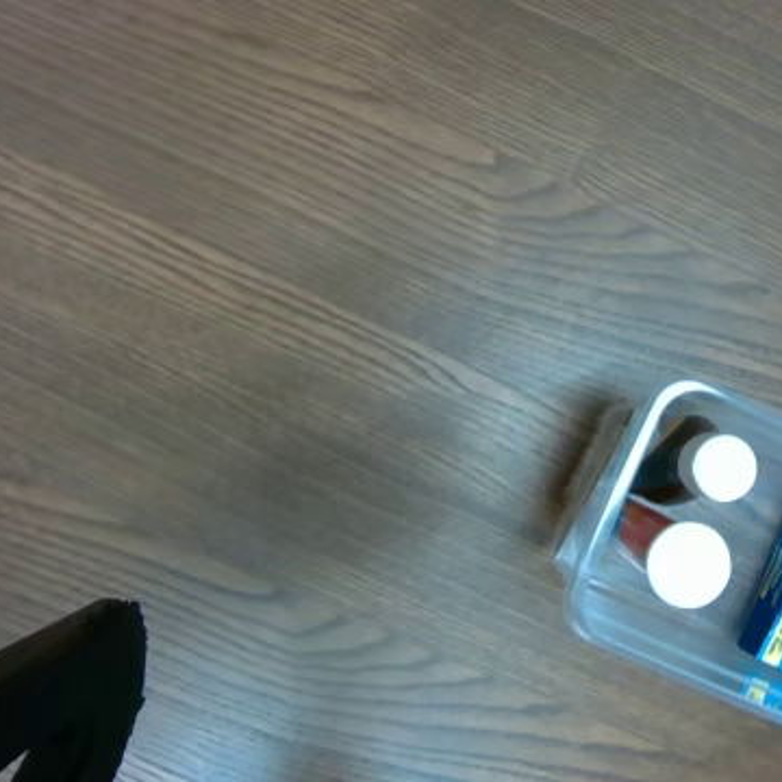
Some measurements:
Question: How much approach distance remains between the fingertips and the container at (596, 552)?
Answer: About 186 mm.

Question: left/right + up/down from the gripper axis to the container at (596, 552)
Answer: Right by 54 mm, down by 135 mm.

